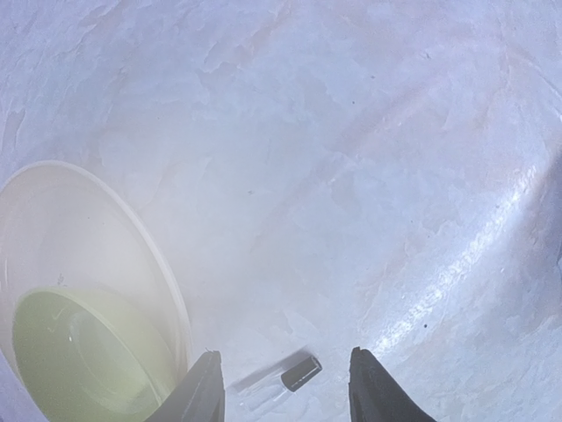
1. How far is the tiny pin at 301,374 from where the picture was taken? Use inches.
6.0 inches
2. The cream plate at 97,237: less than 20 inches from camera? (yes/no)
yes
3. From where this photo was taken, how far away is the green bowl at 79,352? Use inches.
6.4 inches
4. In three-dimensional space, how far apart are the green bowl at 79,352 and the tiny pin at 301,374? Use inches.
5.7 inches
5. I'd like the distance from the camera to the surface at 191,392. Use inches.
2.7 inches
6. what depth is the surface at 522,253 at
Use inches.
5.7 inches
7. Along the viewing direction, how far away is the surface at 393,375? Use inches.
6.2 inches
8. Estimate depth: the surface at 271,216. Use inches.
6.3 inches
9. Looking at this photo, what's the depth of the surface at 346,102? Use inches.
6.1 inches
